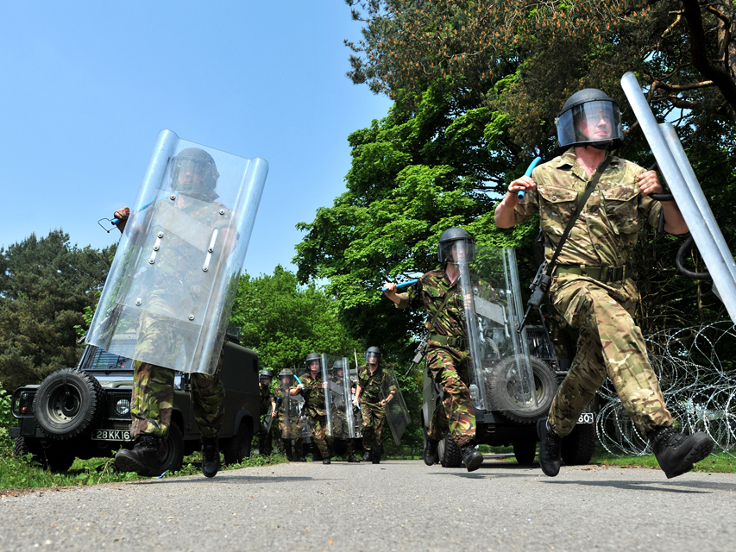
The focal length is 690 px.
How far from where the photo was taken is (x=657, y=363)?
7.46 metres

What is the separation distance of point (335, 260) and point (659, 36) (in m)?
12.7

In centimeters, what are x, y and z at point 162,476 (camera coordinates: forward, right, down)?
(728, -215, 210)

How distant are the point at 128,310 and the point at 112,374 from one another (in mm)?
4292

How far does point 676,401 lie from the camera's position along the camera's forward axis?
701 centimetres

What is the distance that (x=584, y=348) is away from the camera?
4601 mm

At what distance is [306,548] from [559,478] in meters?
4.34

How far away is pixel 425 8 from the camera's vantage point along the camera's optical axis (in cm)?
1302

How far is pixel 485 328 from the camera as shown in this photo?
757 centimetres

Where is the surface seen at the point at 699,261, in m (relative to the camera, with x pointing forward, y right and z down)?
(15.62, 7.54, -0.32)

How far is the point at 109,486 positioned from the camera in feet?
17.8

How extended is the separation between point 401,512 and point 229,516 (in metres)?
0.77

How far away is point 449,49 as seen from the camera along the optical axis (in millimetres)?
12581

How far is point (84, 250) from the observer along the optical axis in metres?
59.5

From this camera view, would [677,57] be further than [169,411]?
Yes

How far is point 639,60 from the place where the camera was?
39.8 feet

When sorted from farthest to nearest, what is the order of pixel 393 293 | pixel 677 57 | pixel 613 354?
pixel 677 57 > pixel 393 293 > pixel 613 354

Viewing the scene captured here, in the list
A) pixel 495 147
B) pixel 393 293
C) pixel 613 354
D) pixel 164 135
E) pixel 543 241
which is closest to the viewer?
pixel 613 354

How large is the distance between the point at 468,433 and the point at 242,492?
109 inches

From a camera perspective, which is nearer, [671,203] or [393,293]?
[671,203]

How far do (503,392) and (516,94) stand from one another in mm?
8286

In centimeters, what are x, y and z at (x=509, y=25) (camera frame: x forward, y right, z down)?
(1151, 236, -418)

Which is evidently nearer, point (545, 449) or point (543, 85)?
point (545, 449)
